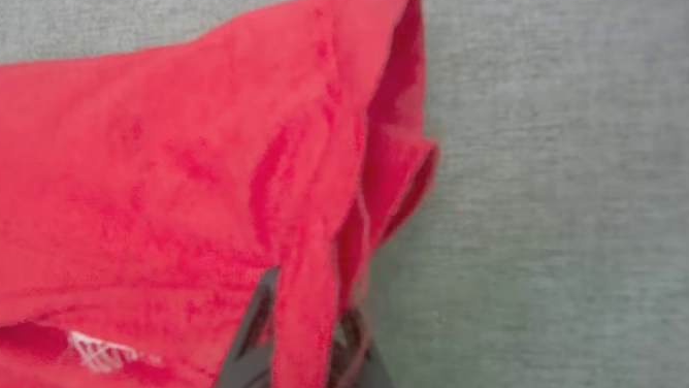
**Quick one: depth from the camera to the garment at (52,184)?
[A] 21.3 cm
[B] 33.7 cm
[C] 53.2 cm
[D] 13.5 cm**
D

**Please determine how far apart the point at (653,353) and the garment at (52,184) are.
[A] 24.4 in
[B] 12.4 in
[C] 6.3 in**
C

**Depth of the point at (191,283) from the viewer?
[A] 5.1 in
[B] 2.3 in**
A

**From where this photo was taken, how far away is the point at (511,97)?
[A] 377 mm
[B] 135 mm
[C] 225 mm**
B

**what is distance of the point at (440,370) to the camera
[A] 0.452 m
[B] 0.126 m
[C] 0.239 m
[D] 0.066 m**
B

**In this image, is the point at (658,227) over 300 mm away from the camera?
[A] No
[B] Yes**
A

